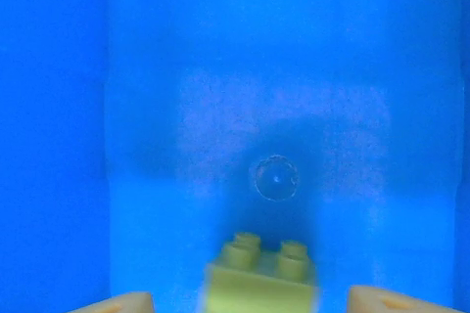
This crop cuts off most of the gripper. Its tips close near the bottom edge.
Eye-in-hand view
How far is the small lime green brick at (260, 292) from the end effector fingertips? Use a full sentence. Measured at the fingertips, my distance to the small lime green brick at (260, 292) is 1.4 centimetres.
